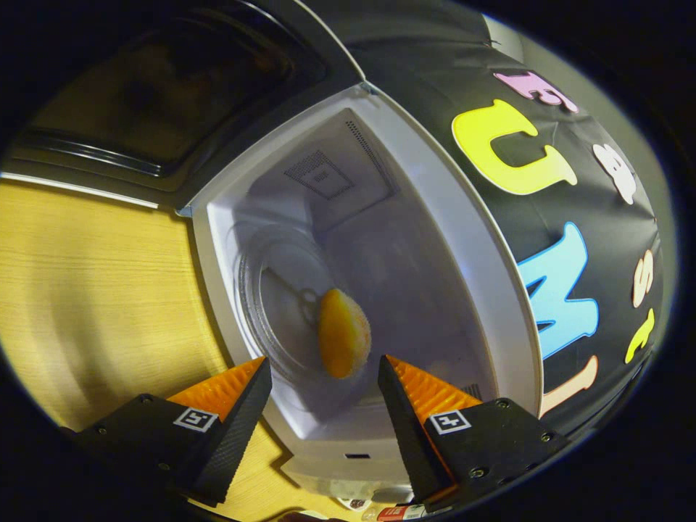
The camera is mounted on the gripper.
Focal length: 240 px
camera-nearest of pixel (275,211) and pixel (420,138)	pixel (420,138)
pixel (252,235) compared to pixel (225,253), nearer	pixel (225,253)
farthest of pixel (215,346) and pixel (399,126)	pixel (215,346)
camera depth of pixel (230,401)	0.082m
pixel (225,253) → pixel (275,211) length	0.103m
distance from pixel (420,138) to pixel (230,401)	0.193m
